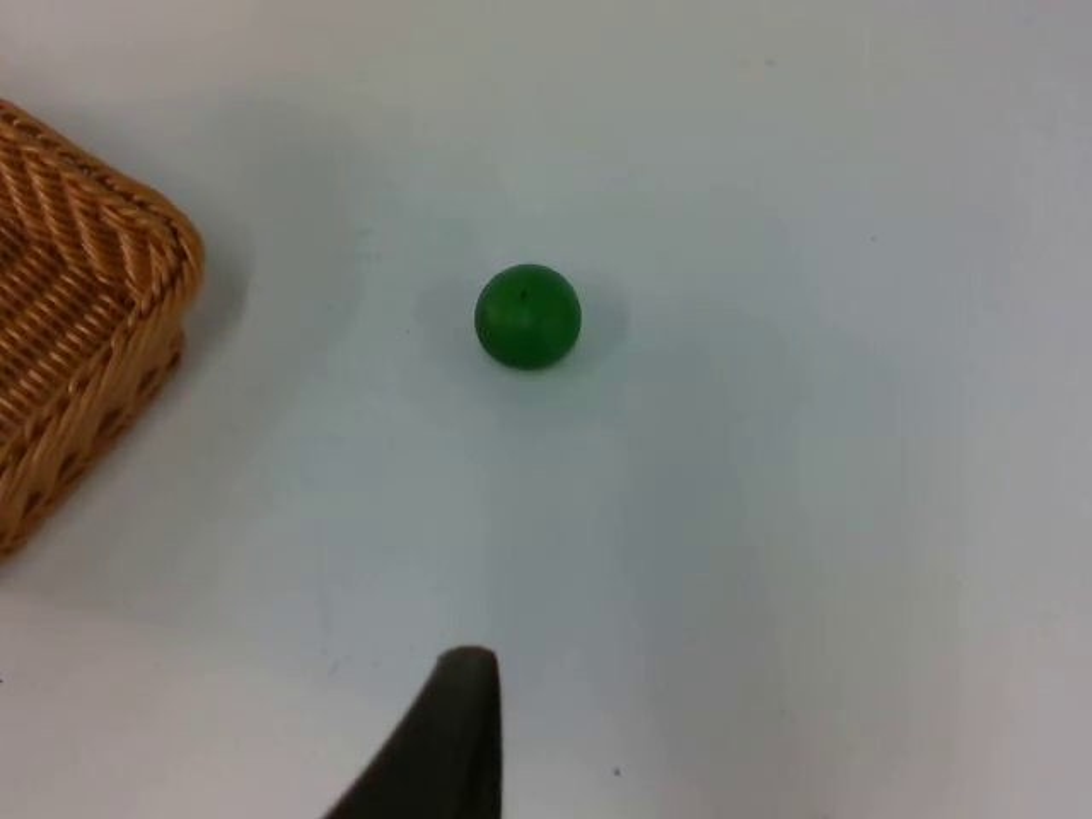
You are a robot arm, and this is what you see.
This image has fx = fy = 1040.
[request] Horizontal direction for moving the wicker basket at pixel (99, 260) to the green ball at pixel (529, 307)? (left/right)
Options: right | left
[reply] right
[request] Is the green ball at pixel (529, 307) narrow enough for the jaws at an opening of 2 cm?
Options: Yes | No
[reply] No
